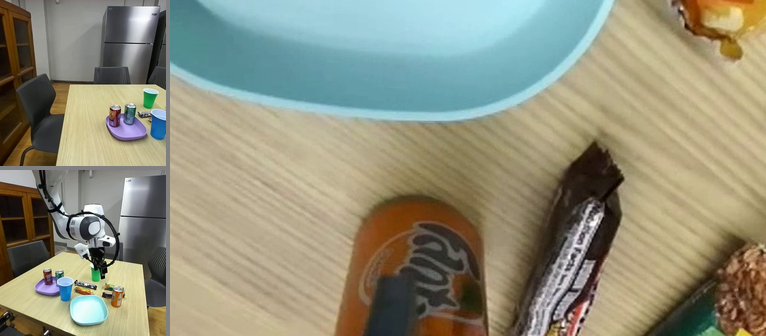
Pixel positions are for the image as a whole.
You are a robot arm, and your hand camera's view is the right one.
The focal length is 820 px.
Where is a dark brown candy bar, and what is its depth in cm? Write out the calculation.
Location: (558, 297)
Edge pixels: (531, 274), (594, 296)
Apparent size = √((594 - 531)² + (296 - 274)²) = 67 px
True size ≈ 2.9 cm
Distance from the camera = focal length × true size / apparent size = 820 × 2.9 / 67 = 35.5 cm
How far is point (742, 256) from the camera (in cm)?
34.9
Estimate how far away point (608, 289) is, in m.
0.370
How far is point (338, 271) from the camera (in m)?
0.363
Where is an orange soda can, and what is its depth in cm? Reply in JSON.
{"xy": [403, 260], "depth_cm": 30.7}
